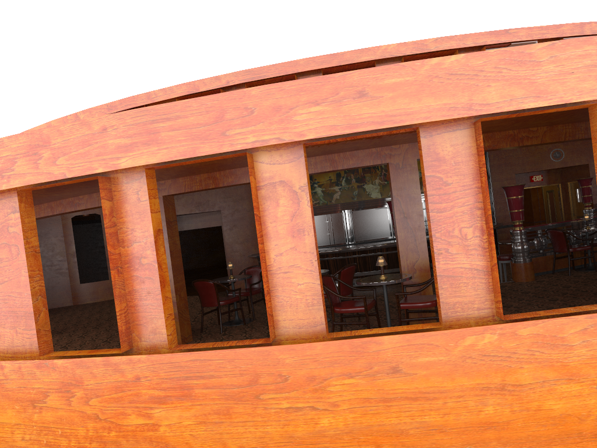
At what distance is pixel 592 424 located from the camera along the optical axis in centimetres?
361

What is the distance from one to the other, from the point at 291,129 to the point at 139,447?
9.10ft

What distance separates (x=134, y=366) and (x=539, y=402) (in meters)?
3.03

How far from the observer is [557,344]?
3605mm

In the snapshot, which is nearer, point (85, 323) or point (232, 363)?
point (232, 363)

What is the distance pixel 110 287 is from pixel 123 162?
35.0 feet

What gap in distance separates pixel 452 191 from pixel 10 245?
386cm

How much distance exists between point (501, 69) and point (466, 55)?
0.85ft

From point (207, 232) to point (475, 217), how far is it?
83.4 ft

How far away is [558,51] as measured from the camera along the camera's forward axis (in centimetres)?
355

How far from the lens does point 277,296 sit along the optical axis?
4.02 meters

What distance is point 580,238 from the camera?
8.61m

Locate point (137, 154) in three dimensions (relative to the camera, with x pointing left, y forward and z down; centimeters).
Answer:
(124, 397, -59)

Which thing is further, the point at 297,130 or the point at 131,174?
the point at 131,174

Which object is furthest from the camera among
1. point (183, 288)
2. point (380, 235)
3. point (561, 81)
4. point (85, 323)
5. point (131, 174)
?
point (380, 235)

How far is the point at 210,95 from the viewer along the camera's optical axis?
12.6 feet

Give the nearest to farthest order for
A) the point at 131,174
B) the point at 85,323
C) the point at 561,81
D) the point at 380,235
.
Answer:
the point at 561,81, the point at 131,174, the point at 85,323, the point at 380,235

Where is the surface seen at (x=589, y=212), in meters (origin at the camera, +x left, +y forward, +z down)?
(-7.05, 12.51, -0.46)

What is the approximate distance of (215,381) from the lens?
12.9 ft

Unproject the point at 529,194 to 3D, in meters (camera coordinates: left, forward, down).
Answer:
(-8.29, 18.58, -1.32)

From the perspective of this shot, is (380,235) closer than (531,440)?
No

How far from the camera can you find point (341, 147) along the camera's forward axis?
19.3 ft

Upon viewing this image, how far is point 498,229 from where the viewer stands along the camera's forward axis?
622 inches
